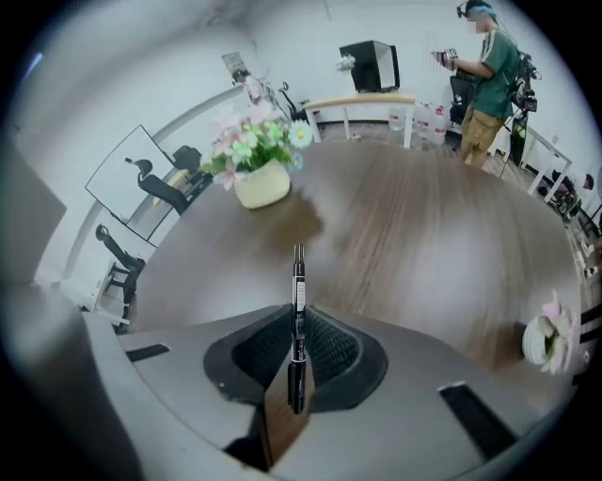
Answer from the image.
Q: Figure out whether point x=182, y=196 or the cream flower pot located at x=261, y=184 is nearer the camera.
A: the cream flower pot located at x=261, y=184
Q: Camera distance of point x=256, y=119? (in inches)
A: 7.1 in
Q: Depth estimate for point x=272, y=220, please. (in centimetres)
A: 27.9 cm
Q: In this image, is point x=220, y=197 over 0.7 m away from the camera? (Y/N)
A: N
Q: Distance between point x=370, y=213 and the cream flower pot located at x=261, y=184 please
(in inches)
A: 8.3 in
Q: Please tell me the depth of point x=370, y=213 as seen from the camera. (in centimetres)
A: 21.6 cm
